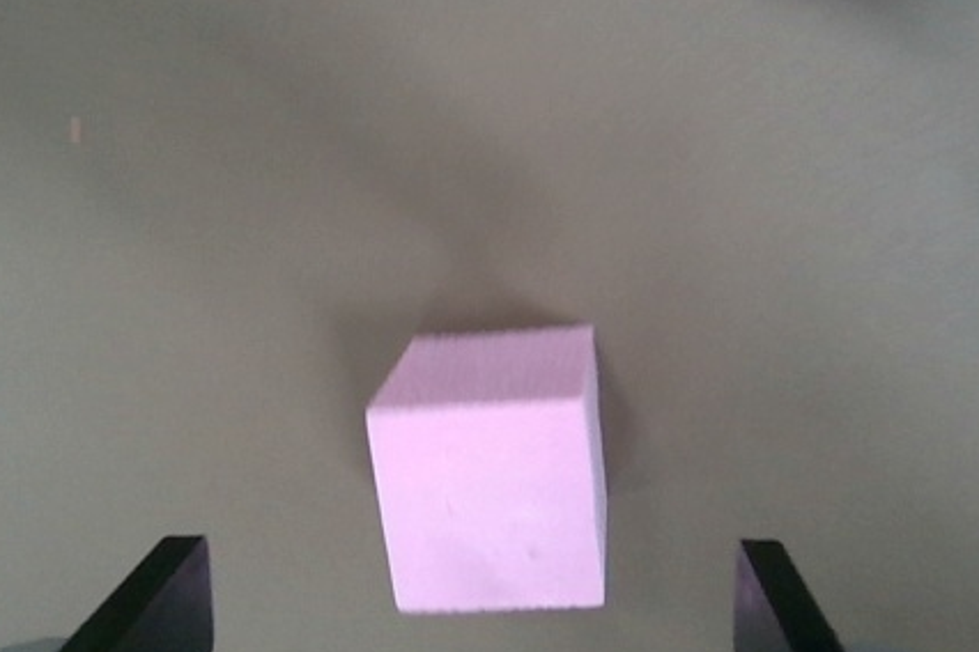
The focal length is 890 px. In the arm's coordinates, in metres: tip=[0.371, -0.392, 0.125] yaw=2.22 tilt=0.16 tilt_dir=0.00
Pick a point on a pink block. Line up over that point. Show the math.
Pink block: pixel (483, 421)
Where the gripper would land: (515, 435)
Offset right in the picture: about -0.008 m
Offset up in the picture: about 0.004 m
Picture right, in the arm's axes = (cos(yaw), sin(yaw)) = (cos(2.22), sin(2.22)) = (-0.605, 0.797)
Picture up, in the arm's axes = (-sin(yaw), cos(yaw)) = (-0.797, -0.605)
Move = offset right * picture right + offset up * picture up = -0.008 * (-0.605, 0.797) + 0.004 * (-0.797, -0.605) = (0.002, -0.009) m
New position = tip + move = (0.371, -0.392) + (0.002, -0.009) = (0.373, -0.401) m
Length of the move = sqrt(0.002^2 + (-0.009)^2) = 0.009 m
Already lined up (within 0.02 m)? 0.009 < 0.02, so yes
